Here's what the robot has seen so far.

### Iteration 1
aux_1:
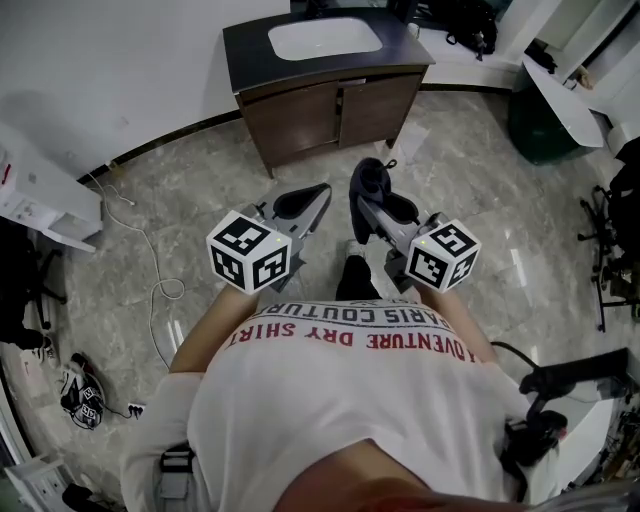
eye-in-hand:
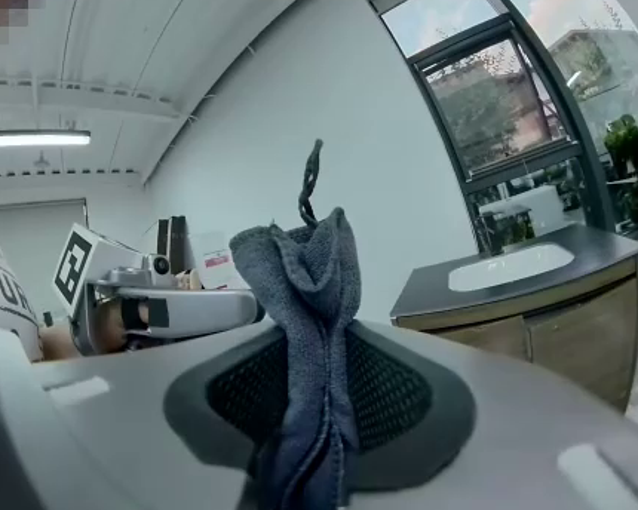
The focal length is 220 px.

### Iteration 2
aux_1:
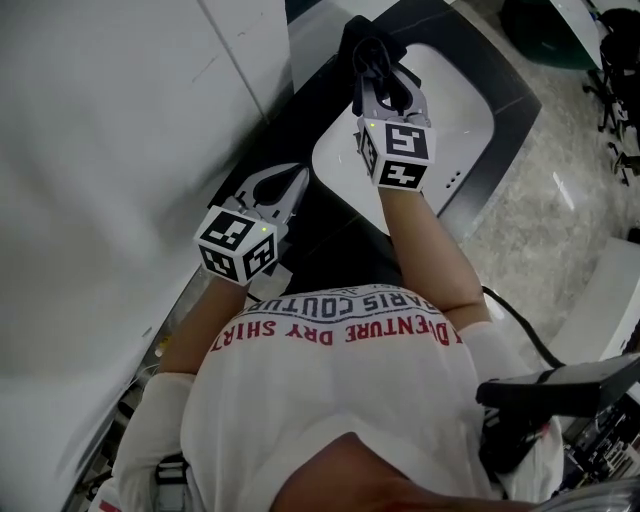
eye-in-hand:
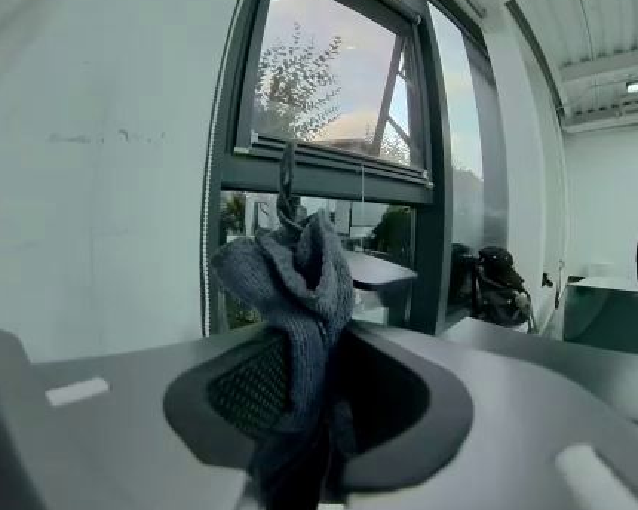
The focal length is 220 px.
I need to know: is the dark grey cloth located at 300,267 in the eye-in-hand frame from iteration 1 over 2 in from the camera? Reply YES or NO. YES.
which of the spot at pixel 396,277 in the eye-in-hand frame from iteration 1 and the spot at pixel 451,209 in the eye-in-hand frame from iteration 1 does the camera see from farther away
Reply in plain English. The spot at pixel 396,277 in the eye-in-hand frame from iteration 1 is more distant.
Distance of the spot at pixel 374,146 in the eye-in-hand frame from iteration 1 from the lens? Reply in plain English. Estimated at 43.0 in.
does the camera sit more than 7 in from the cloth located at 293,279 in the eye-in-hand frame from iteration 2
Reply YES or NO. NO.
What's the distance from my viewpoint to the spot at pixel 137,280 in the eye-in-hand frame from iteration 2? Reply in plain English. The spot at pixel 137,280 in the eye-in-hand frame from iteration 2 sits about 6.6 in away.
